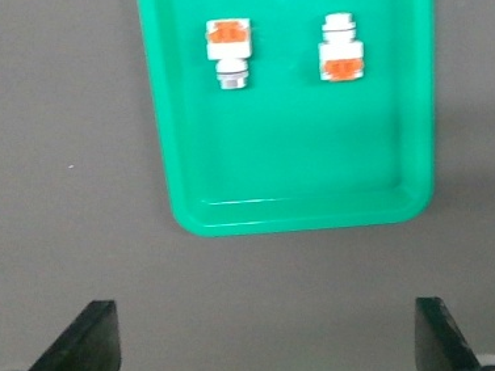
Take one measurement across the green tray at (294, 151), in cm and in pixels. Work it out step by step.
Physical span ≈ 26.4 cm
Edges: (149, 63), (433, 41)
Span in the image = √((433 - 149)² + (63 - 41)²) = 285 px
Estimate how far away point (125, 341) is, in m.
0.590
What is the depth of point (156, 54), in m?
0.470
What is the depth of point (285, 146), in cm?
52.5
